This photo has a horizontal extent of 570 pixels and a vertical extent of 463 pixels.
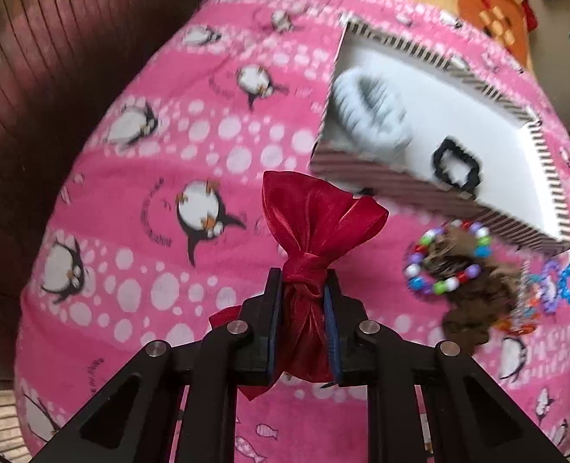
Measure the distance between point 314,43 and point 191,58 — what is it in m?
0.150

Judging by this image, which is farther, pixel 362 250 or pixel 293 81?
pixel 293 81

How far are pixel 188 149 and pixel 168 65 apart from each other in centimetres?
11.6

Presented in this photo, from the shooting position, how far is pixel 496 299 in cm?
15.8

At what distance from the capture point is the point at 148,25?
13.37 inches

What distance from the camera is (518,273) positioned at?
155mm

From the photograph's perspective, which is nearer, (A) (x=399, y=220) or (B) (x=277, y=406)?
(B) (x=277, y=406)

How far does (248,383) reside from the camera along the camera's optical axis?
0.067 metres

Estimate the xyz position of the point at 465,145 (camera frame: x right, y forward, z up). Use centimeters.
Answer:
(20.2, 23.7, 9.4)

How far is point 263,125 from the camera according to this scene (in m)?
0.208

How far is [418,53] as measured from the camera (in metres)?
0.256

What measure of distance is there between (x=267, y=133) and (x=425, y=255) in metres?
0.157

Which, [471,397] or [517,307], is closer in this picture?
[471,397]

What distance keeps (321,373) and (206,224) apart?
11.9 cm

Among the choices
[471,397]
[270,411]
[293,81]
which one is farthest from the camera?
[293,81]

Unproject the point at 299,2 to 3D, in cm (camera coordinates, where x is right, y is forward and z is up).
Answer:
(1.6, 28.8, 34.0)

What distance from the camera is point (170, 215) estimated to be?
0.563ft

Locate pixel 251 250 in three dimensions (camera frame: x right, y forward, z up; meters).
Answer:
(-0.022, 0.171, -0.012)

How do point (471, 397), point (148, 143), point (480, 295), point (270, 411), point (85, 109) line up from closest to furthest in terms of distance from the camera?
point (471, 397) < point (270, 411) < point (480, 295) < point (148, 143) < point (85, 109)

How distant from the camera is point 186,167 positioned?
0.607 feet

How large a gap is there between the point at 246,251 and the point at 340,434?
0.458 ft

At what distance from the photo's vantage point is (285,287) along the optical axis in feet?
0.362

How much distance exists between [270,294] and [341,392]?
10.0cm
